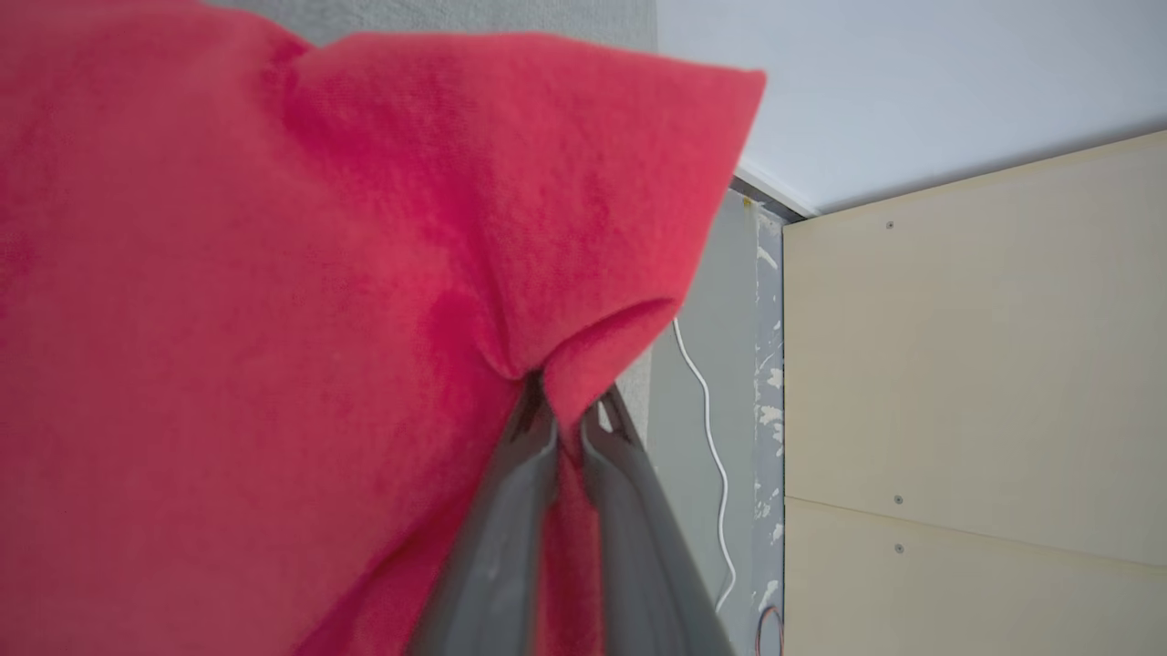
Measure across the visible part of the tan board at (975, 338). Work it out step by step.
Physical size ≈ 58.6 cm
Endpoints: (975, 179), (975, 532)
Size in the image = 532 - 179 = 353 px
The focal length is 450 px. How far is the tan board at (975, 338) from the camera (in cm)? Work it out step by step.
Distance from the camera = focal length · physical size / size in the image = 450 · 58.6 / 353 = 74.7 cm
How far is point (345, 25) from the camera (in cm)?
14.4
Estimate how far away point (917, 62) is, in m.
0.506
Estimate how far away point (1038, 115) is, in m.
0.575
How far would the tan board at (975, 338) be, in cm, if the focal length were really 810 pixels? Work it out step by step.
Distance from the camera = focal length · physical size / size in the image = 810 · 58.6 / 353 = 134.5 cm
